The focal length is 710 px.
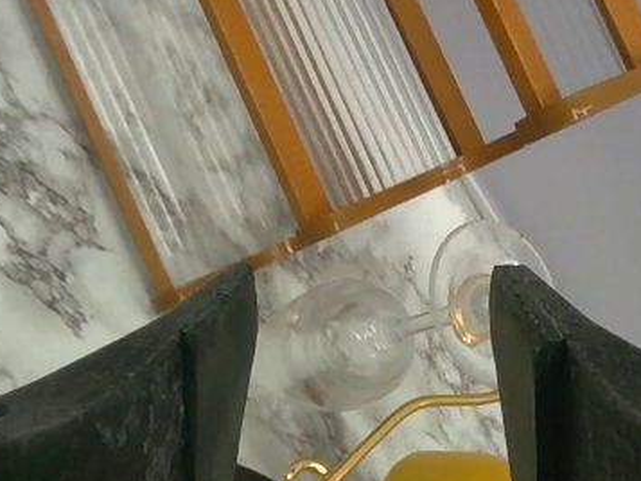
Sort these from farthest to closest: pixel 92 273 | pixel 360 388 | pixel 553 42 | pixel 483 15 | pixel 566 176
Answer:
pixel 566 176 > pixel 92 273 > pixel 360 388 > pixel 553 42 > pixel 483 15

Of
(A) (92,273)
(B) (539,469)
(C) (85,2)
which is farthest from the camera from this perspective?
(C) (85,2)

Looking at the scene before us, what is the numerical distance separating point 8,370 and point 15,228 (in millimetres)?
85

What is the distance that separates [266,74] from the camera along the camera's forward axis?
0.380 metres

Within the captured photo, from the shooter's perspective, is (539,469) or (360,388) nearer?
(539,469)

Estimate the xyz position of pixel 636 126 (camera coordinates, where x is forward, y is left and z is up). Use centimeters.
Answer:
(51.6, -24.3, 8.7)

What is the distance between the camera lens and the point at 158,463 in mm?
92

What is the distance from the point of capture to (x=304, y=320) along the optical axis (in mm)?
392

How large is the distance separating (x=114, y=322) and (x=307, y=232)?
16.9 centimetres

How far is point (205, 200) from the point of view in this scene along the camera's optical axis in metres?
0.520

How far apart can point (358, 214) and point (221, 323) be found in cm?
25.3

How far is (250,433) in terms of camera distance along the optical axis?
49.7 cm

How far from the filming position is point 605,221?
22.84 inches

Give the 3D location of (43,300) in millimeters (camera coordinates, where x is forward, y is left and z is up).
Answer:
(455, 166, -36)

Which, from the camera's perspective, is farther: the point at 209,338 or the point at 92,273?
the point at 92,273

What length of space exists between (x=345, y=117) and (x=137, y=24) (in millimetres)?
176

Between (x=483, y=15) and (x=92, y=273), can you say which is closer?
(x=483, y=15)

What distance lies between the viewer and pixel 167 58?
529mm

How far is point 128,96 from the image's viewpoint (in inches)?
20.02

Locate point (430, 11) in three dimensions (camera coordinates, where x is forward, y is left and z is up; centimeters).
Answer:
(46.8, -7.4, 15.6)

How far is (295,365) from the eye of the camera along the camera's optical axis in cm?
39.5

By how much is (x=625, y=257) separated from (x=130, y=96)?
0.419m

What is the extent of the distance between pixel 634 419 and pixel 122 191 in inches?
17.03
